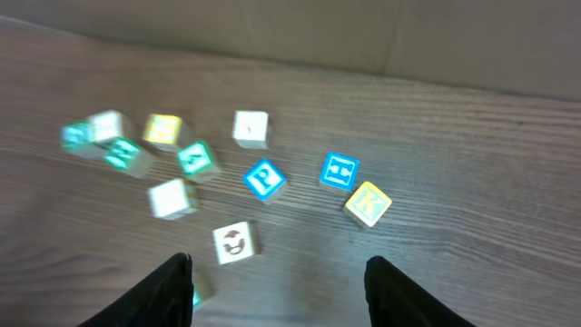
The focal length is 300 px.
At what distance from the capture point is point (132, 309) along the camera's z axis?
0.060 m

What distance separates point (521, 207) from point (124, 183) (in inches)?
15.61

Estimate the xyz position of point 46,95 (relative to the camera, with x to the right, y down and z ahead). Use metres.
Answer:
(-0.305, -0.084, 0.368)

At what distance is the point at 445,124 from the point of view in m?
0.300

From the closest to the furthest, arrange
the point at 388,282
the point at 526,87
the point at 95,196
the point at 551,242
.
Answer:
the point at 388,282 → the point at 551,242 → the point at 526,87 → the point at 95,196

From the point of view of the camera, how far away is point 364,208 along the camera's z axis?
0.254 metres

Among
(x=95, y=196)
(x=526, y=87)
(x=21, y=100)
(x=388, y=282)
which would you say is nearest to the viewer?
(x=388, y=282)

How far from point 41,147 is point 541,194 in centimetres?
53.4

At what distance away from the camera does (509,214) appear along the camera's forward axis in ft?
0.877

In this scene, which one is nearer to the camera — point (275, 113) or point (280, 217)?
point (280, 217)

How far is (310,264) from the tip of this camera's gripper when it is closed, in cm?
19.0

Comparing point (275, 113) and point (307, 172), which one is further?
point (275, 113)

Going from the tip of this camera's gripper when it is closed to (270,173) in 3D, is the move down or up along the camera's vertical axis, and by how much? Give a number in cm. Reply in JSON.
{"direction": "up", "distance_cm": 2.4}

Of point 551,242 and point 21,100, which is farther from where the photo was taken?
point 21,100

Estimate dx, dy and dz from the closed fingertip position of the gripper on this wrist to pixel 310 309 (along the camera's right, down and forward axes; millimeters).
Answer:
(20, 97, 167)

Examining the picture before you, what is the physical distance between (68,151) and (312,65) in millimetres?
300

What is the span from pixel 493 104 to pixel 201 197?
1.037 ft

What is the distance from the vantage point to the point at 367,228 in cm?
26.2

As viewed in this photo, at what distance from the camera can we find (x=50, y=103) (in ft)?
1.195

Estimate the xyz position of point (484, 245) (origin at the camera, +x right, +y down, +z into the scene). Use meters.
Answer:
(0.176, 0.075, 0.262)

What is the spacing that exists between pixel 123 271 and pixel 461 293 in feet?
1.037

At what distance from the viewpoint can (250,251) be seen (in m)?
0.254

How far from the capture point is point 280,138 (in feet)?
1.033

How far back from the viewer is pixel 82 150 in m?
0.310

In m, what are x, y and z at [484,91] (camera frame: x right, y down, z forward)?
(0.206, -0.074, 0.306)

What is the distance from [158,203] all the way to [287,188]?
0.123 m

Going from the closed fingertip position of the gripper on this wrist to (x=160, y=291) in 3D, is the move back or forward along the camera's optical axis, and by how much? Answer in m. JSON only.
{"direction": "back", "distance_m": 0.028}
